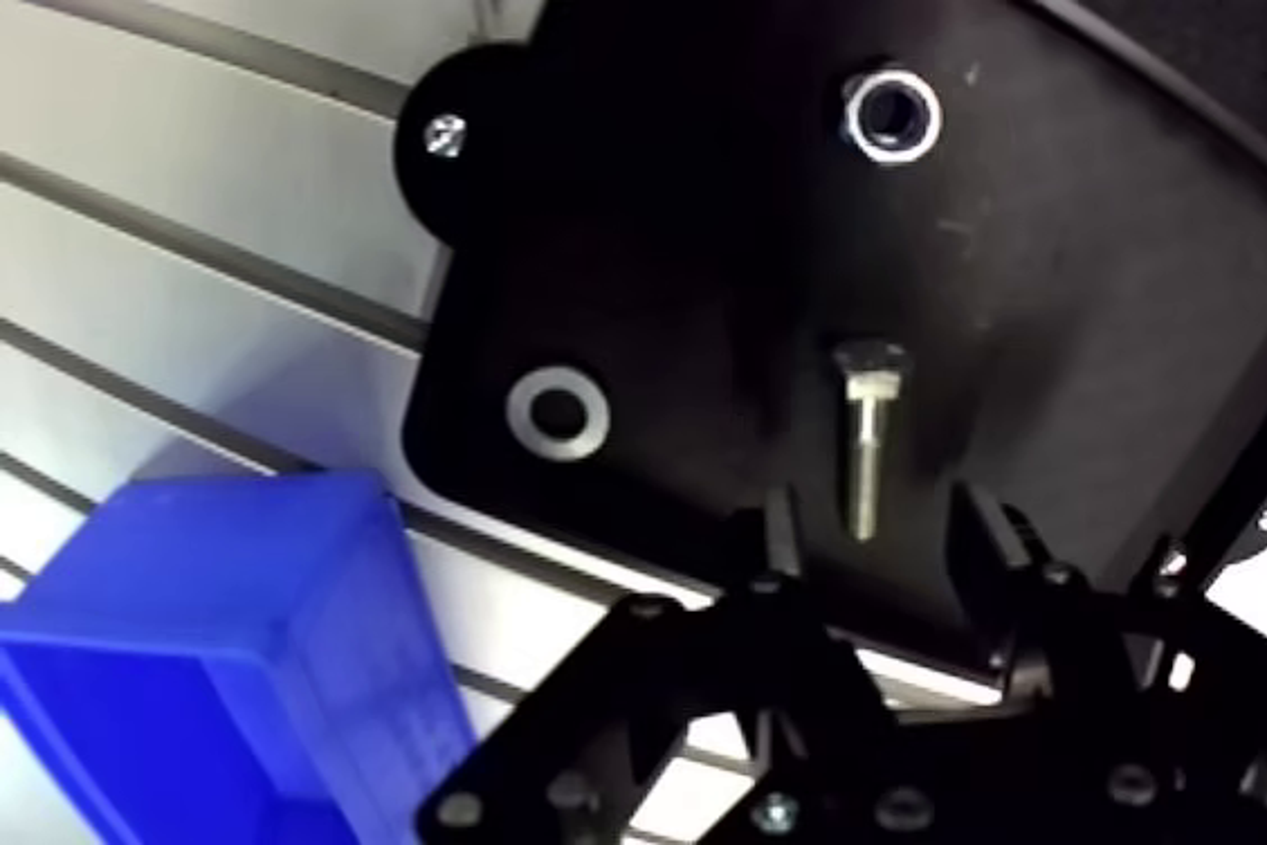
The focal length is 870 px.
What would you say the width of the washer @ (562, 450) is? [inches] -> 1 in
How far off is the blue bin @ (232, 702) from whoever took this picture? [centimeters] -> 25 cm
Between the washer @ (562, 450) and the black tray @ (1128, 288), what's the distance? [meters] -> 0.13 m
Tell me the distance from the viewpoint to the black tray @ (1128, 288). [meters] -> 0.18 m
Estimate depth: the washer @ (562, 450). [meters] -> 0.19 m
